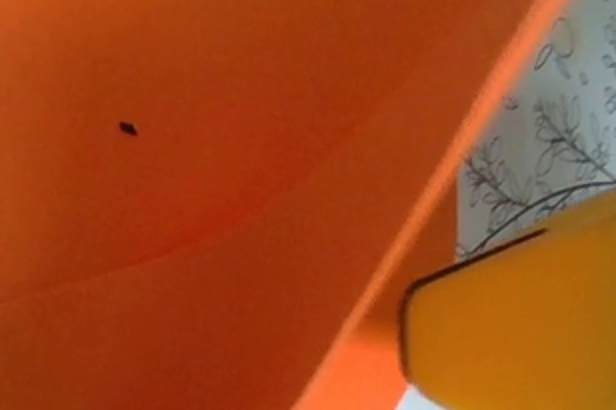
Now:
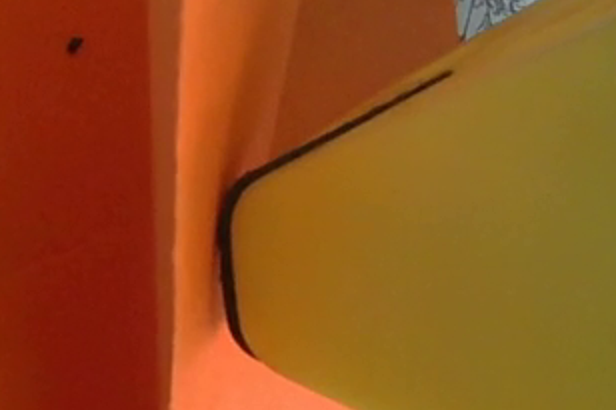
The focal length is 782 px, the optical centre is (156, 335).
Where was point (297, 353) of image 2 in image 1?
moved
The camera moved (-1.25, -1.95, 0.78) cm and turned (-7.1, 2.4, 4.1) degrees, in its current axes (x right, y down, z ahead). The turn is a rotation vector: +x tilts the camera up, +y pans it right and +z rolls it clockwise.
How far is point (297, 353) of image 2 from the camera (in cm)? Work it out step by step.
Match in image 1: it moved, so can't triangulate
Depth by eye ≈ 6.2 cm
